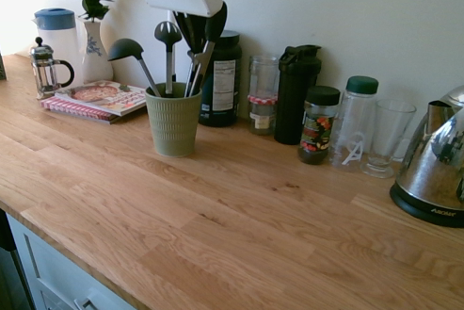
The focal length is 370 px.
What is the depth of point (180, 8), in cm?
73.1
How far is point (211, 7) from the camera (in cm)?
66.8
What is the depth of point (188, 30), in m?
0.77
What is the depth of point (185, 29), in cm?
77.6
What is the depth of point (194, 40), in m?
0.79
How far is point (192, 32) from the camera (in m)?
0.77
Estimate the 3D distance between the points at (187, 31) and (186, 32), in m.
0.005
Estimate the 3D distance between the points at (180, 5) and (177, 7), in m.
0.01
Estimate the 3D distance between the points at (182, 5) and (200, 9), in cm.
5.3
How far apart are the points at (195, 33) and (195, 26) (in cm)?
1.4
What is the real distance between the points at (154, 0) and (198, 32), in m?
0.11
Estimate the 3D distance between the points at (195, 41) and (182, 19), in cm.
5.3
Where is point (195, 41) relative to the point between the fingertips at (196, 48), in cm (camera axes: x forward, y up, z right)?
-2.4, 0.5, -0.2
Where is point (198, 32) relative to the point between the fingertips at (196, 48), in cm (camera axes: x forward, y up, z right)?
-3.3, 2.2, 0.4
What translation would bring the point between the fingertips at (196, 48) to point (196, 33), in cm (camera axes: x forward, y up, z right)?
-3.5, 1.9, 0.0
